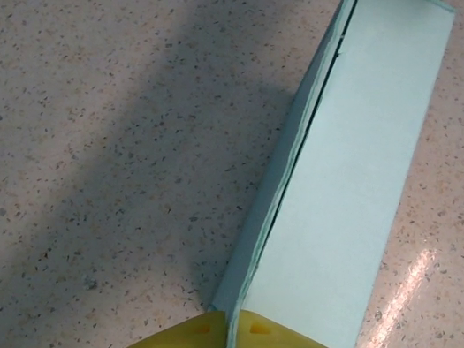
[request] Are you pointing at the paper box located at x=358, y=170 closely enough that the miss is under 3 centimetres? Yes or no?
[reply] No
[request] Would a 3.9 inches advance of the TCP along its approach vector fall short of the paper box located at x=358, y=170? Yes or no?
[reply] No
